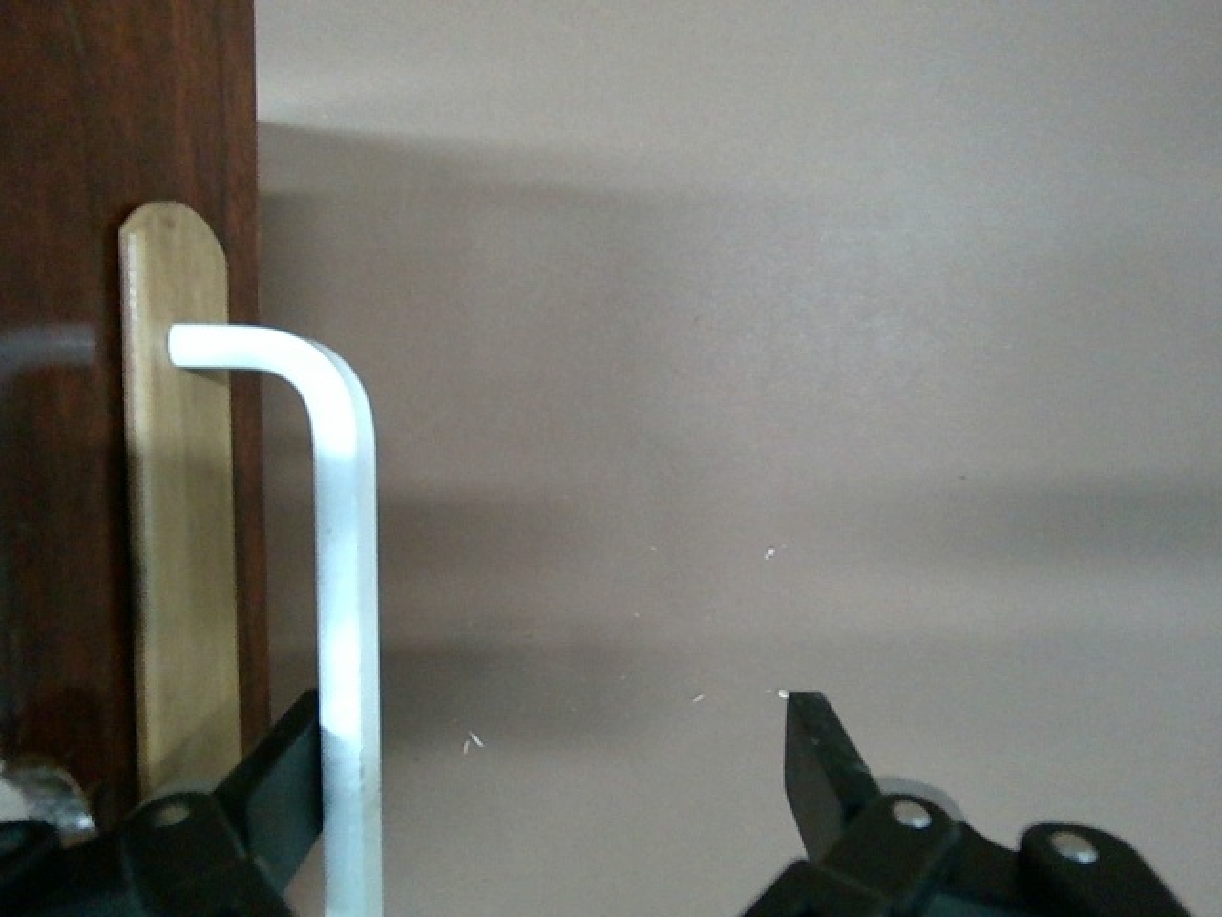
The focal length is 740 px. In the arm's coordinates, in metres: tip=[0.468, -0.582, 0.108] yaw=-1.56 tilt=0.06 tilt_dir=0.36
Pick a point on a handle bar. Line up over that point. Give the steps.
Handle bar: pixel (344, 631)
Going straight down, the gripper lands at: (597, 618)
Error right in the picture: about -0.036 m
Error up in the picture: about 0.035 m
Picture right, in the arm's axes = (cos(yaw), sin(yaw)) = (cos(-1.56), sin(-1.56)) = (0.011, -1.000)
Picture up, in the arm's axes = (-sin(yaw), cos(yaw)) = (1.000, 0.011)
Move = error right * picture right + error up * picture up = -0.036 * (0.011, -1.000) + 0.035 * (1.000, 0.011) = (0.035, 0.036) m
Goal = tip + move = (0.468, -0.582) + (0.035, 0.036) = (0.503, -0.546) m
Length of the move = sqrt(0.035^2 + 0.036^2) = 0.050 m
Lined up before moving (within 0.02 m)? 0.050 >= 0.02, so no
